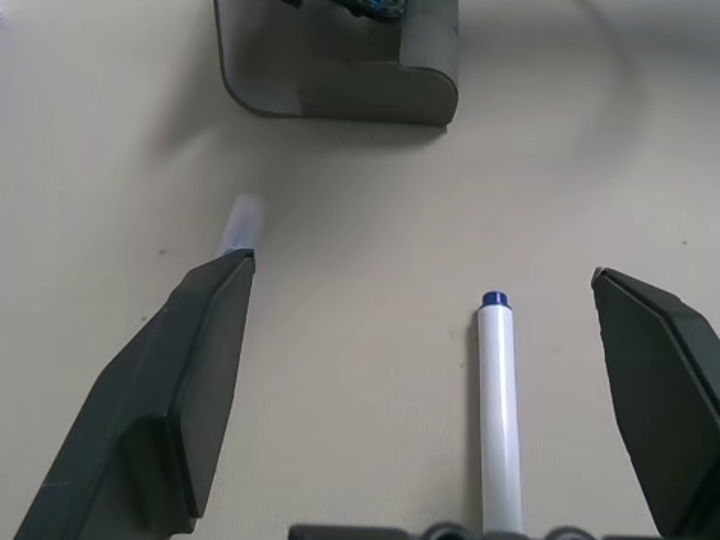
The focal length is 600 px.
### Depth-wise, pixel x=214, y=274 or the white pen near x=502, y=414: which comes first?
Pixel x=214, y=274

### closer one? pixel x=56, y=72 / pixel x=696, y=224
Pixel x=696, y=224

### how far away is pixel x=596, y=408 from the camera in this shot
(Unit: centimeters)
16.2 centimetres

